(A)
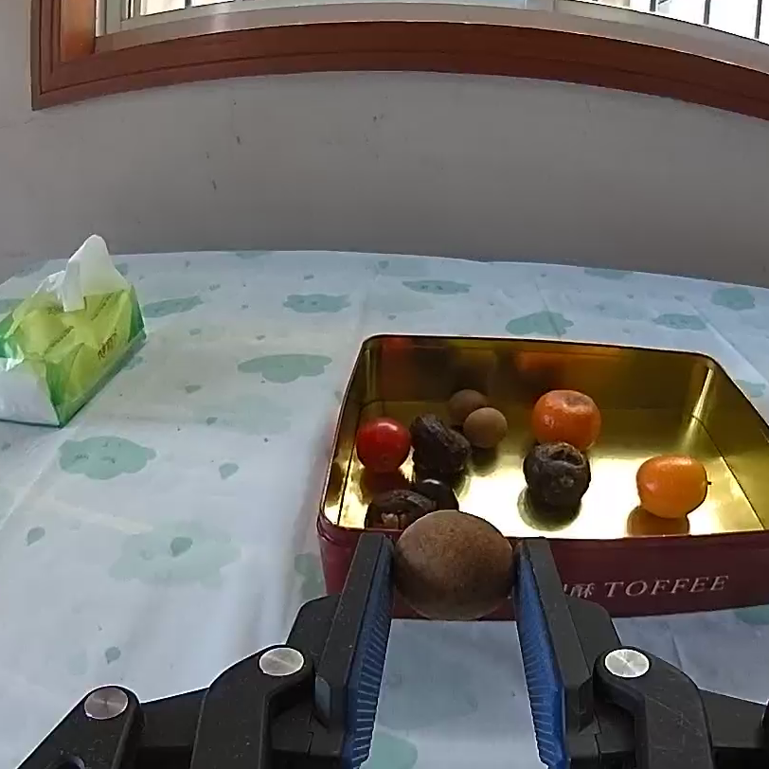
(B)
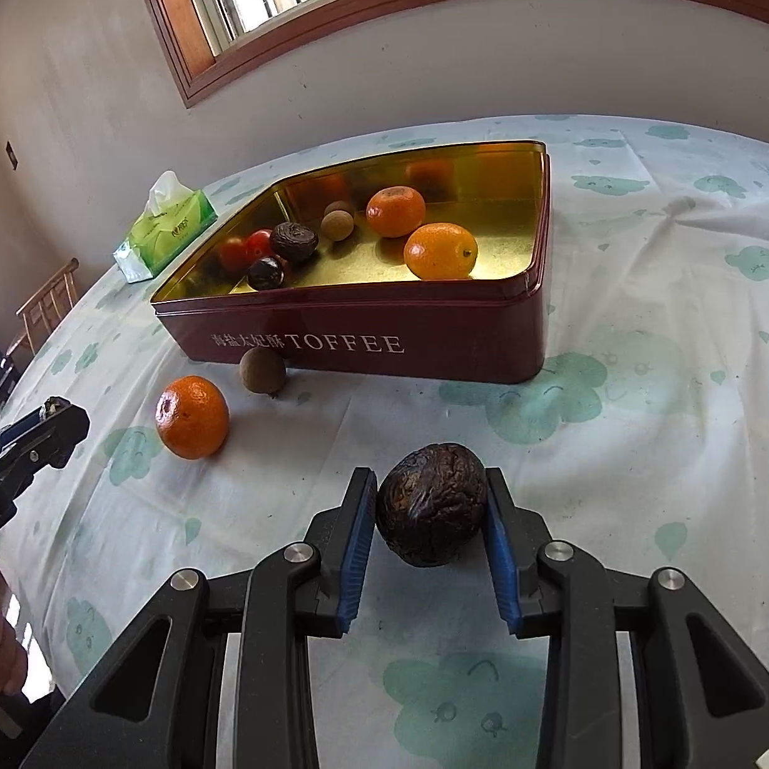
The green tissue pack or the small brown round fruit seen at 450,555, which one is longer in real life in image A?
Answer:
The green tissue pack.
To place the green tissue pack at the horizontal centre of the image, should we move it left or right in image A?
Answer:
Right.
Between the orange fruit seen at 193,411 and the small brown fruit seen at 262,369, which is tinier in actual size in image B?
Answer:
The small brown fruit.
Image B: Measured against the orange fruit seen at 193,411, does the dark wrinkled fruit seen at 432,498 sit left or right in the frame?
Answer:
Right.
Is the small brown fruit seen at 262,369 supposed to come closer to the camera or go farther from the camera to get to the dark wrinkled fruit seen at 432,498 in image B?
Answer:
Closer.
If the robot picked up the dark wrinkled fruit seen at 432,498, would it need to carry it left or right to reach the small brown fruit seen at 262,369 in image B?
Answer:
Left.
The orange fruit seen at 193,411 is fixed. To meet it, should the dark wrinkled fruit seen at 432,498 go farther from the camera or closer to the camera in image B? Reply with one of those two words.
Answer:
Farther.
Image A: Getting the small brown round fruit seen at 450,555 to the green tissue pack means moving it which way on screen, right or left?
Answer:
Left.
